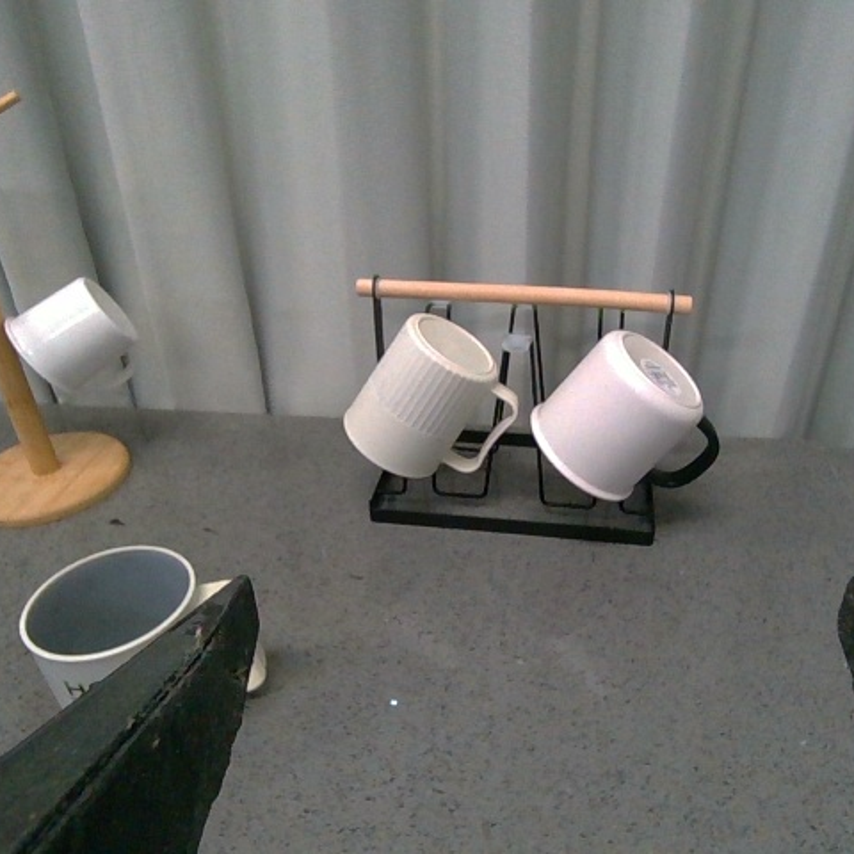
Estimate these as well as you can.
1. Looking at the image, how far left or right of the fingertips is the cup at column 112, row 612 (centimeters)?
21.0 cm to the left
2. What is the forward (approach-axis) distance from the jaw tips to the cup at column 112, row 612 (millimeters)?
~212 mm
